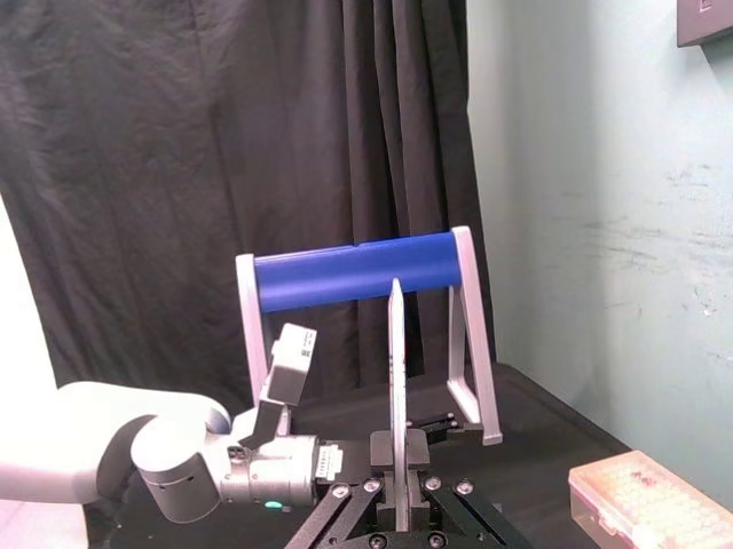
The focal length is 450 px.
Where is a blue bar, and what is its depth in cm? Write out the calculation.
Pixel: (345, 273)
Opposite edges: (258, 285), (457, 258)
Apparent size = √((457 − 258)² + (285 − 258)²) = 201 px
True size ≈ 25.5 cm
Depth = focal length × true size ÷ apparent size = 450 × 25.5 ÷ 201 = 57.1 cm
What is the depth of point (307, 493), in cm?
36.5
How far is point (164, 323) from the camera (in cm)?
135.9
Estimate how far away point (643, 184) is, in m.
0.792
